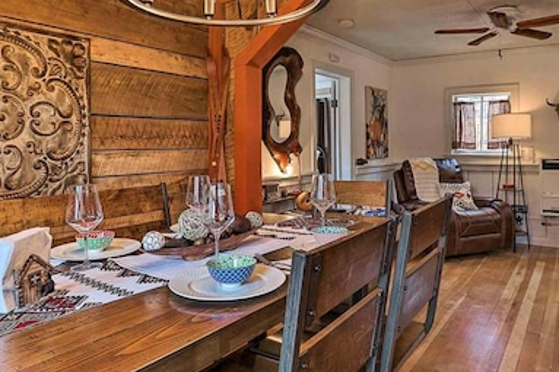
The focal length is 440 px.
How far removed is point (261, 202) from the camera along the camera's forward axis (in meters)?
3.22

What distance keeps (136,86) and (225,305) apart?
1982mm

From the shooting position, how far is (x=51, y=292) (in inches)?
47.6

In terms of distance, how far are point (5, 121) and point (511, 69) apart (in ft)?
16.5

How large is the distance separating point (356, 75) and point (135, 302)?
4315 millimetres

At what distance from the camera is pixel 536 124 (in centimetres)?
487

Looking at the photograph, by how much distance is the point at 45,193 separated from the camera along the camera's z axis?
2.36 m

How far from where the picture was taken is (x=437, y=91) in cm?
550

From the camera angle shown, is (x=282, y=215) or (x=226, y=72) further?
(x=226, y=72)

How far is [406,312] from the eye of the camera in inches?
52.8

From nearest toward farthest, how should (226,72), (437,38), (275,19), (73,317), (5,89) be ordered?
(73,317) → (275,19) → (5,89) → (226,72) → (437,38)

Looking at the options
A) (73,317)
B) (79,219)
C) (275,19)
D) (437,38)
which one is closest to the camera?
(73,317)

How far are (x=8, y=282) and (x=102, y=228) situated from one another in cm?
99

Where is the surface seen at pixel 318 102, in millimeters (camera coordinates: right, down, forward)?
(471, -984, 5083)

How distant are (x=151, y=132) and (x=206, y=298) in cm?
193

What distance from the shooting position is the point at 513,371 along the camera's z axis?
7.53 ft

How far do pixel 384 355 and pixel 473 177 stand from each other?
4679 mm

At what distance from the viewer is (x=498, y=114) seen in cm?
487

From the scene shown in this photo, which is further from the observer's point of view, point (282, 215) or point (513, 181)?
point (513, 181)

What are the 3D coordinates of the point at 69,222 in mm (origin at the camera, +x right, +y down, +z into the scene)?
(-654, 109, 1448)

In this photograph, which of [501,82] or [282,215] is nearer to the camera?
[282,215]

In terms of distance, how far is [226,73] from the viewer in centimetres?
305

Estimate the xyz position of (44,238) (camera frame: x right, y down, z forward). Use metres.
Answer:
(-0.62, 0.14, 1.24)
